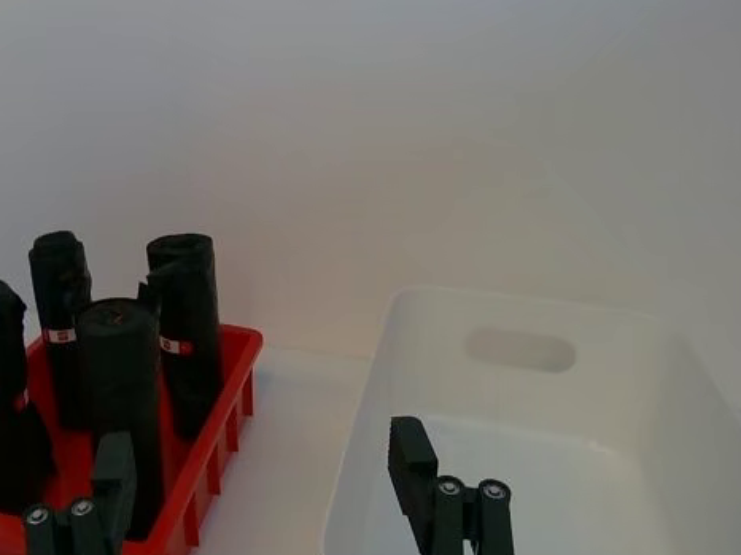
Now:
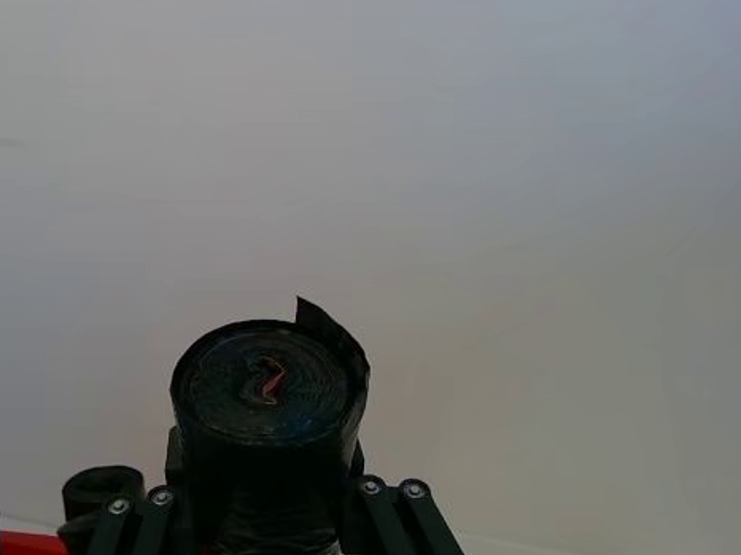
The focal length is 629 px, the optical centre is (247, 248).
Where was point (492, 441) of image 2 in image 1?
[501, 224]
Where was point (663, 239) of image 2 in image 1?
[663, 31]
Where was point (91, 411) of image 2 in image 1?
[151, 218]
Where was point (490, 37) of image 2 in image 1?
out of view
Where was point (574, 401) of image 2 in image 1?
[574, 185]
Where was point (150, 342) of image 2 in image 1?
[202, 153]
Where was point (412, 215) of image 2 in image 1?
[439, 21]
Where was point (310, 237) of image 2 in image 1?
[346, 47]
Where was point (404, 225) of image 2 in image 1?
[431, 30]
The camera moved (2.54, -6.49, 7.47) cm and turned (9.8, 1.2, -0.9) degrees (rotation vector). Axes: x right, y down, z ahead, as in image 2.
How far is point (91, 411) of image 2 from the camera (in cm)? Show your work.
Same point in image 1: (151, 218)
Lens distortion: small
Without the rotation = (151, 218) rotated by (-9.8, -1.2, 0.9) degrees = (136, 324)
Parallax in y = 324 − 411 = -87 px
Pixels from centre = 324 − 248 = 76 px
Depth = (focal length × move down − pixels from centre × move ahead) ÷ parallax = (629 × (-6.49) − 76 × 7.47) ÷ (-87) = (-4082.21 − 567.72) ÷ (-87) = -4649.93 ÷ (-87) = 53.4 cm
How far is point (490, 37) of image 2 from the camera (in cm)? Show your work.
Same point in image 1: out of view, so can't triangulate
Depth ≈ 38.6 cm
